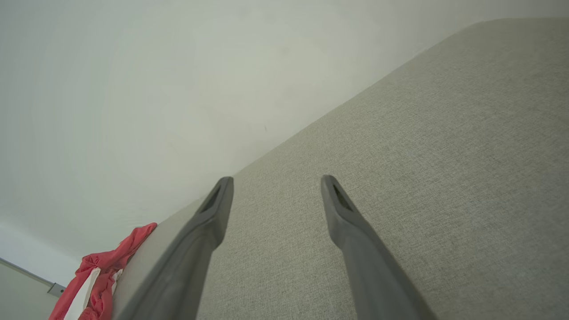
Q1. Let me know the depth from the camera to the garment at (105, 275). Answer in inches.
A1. The depth is 18.8 inches.

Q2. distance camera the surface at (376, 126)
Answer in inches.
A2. Around 11.8 inches.

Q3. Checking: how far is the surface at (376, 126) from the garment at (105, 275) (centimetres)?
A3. Roughly 63.5 centimetres in a straight line.

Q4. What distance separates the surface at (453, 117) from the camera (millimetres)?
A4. I'd say 233 millimetres.

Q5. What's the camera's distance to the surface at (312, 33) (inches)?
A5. Roughly 21.0 inches from the viewpoint.

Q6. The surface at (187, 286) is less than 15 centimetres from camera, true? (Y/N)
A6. Y

